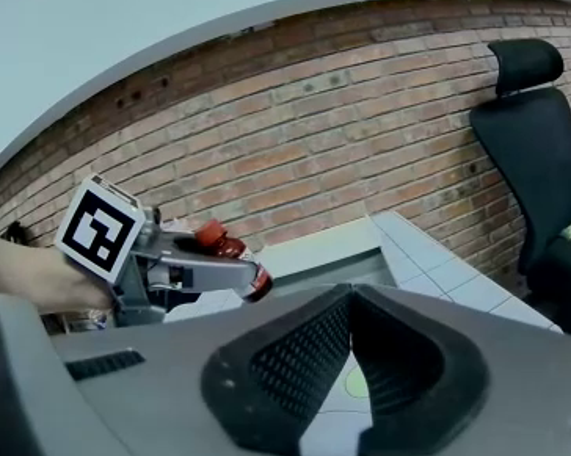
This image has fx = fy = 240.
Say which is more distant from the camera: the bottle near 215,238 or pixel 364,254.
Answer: Pixel 364,254.
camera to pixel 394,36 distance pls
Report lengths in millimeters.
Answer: 548 mm.
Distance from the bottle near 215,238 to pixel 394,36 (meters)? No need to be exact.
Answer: 0.80 m.
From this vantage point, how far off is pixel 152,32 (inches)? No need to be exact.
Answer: 21 in.
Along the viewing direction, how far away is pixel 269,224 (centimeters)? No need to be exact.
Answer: 78 cm.
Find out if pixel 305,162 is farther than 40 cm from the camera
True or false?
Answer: True.
